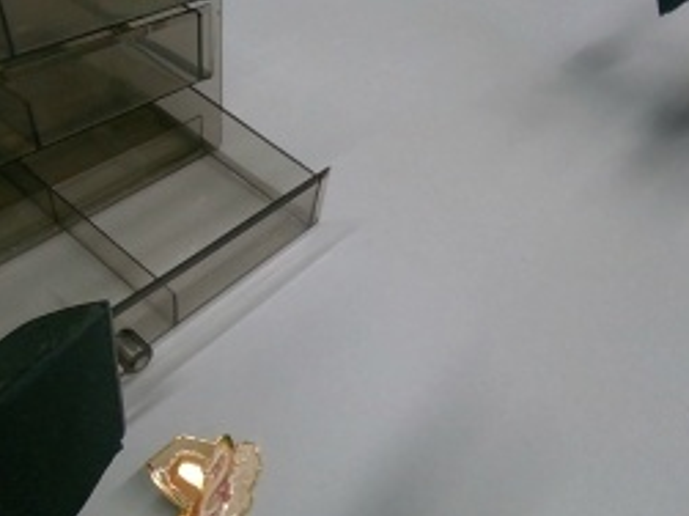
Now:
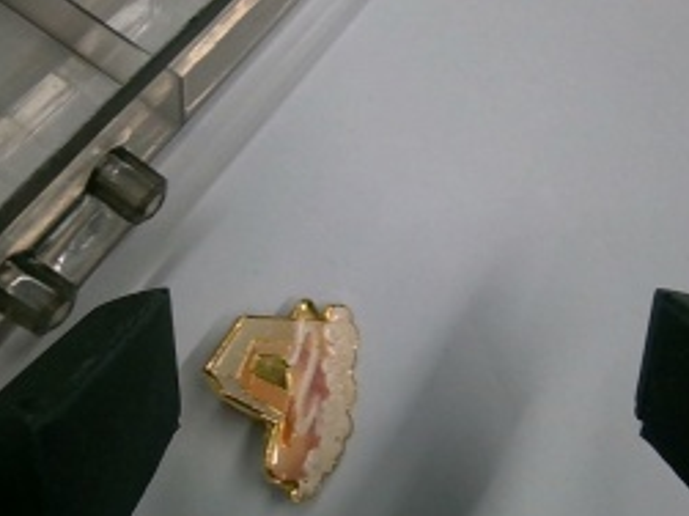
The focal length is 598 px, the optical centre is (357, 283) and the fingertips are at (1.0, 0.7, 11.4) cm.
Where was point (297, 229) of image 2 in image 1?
[235, 393]
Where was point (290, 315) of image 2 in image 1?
[212, 442]
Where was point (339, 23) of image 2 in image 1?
[293, 273]
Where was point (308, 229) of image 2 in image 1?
[242, 394]
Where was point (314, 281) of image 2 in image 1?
[238, 428]
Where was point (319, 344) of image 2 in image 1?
[229, 463]
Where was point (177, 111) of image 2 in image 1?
[171, 314]
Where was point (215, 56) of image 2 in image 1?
[201, 284]
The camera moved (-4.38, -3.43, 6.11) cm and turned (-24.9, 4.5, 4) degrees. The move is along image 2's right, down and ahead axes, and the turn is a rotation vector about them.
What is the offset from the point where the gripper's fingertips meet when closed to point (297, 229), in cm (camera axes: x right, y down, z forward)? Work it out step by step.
Same point in image 1: (235, 393)
Lens distortion: small
Corrected for the turn = (235, 393) rotated by (24.9, -4.5, -4) degrees = (182, 139)
Disparity in x = 182 - 297 = -115 px
Pixels from centre = 182 - 357 = -175 px
Depth = (focal length * move right - pixels from centre * move ahead) / disparity = (598 * (-4.38) - (-175) * 6.11) / (-115) = (-2619.24 - (-1069.25)) / (-115) = -1549.99 / (-115) = 13.5 cm
Right of the camera = (x - centre x) * depth / focal length = (297 - 357) * 13.5 / 598 = -1.4 cm
Down from the camera = (y - centre y) * depth / focal length = (229 - 283) * 13.5 / 598 = -1.2 cm
From the fingertips = (right, down, depth) - fingertips = (-1.4, -1.2, 13.5) - (1.0, 0.7, 11.4) = (-2.4, -1.9, 2.1) cm
Is that point where the fingertips would close? no
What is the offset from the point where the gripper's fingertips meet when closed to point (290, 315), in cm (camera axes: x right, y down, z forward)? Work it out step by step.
Same point in image 1: (212, 442)
Lens distortion: small
Corrected for the turn = (212, 442) rotated by (24.9, -4.5, -4) degrees = (167, 190)
Disparity in y = 190 - 315 = -125 px
Pixels from centre = 190 - 283 = -93 px
Depth = (focal length * move down - pixels from centre * move ahead) / disparity = (598 * (-3.43) - (-93) * 6.11) / (-125) = (-2051.14 - (-568.23)) / (-125) = -1482.91 / (-125) = 11.9 cm
Right of the camera = (x - centre x) * depth / focal length = (290 - 357) * 11.9 / 598 = -1.3 cm
Down from the camera = (y - centre y) * depth / focal length = (315 - 283) * 11.9 / 598 = 0.6 cm
From the fingertips = (right, down, depth) - fingertips = (-1.3, 0.6, 11.9) - (1.0, 0.7, 11.4) = (-2.3, -0.1, 0.5) cm
Is that point where the fingertips would close? maybe
